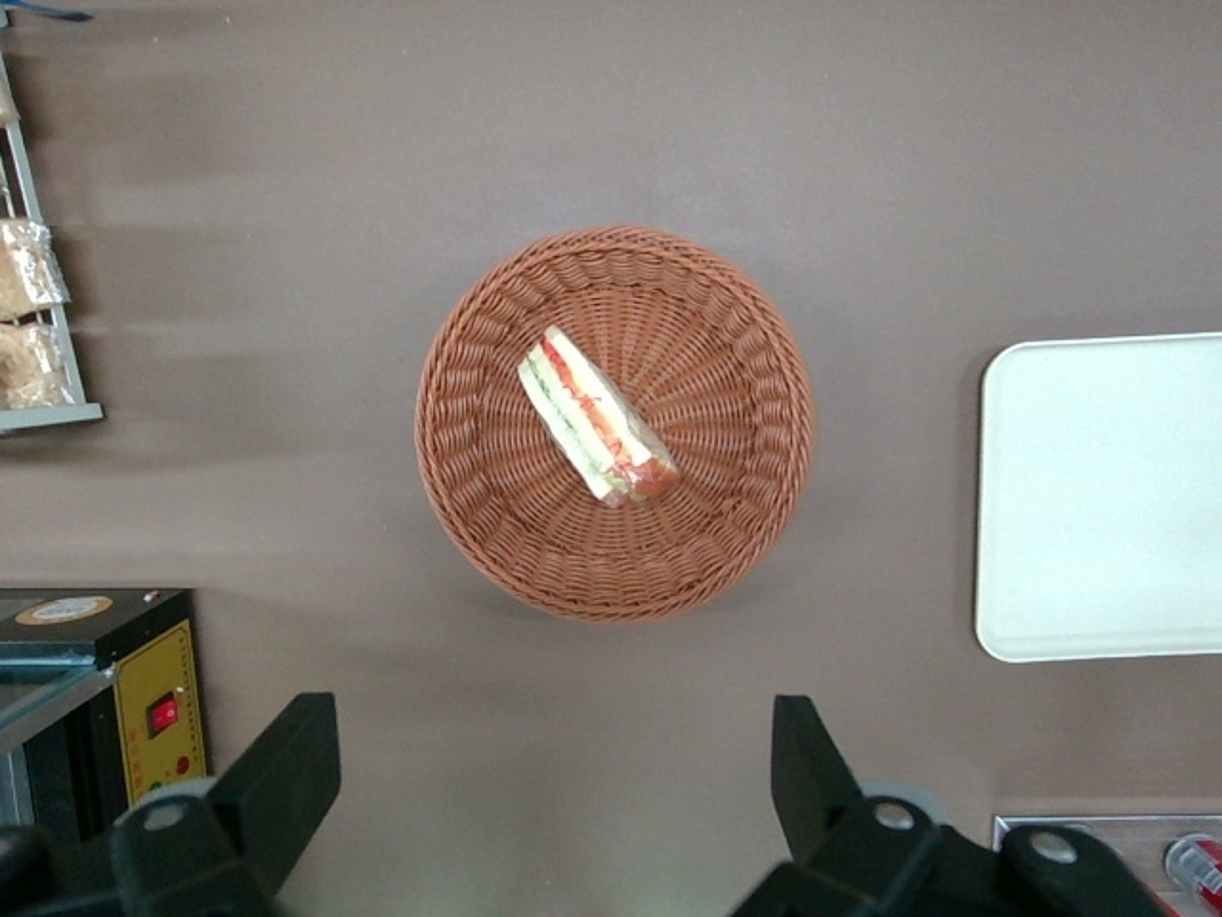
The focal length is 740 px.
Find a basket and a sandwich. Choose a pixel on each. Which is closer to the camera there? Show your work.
Basket: pixel (724, 516), depth ≈ 58.9 cm
Sandwich: pixel (596, 419), depth ≈ 49.8 cm
Comparison: 49.8 < 58.9
Answer: sandwich
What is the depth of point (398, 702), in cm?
64.4
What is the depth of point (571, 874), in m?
0.668
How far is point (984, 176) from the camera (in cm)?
56.1
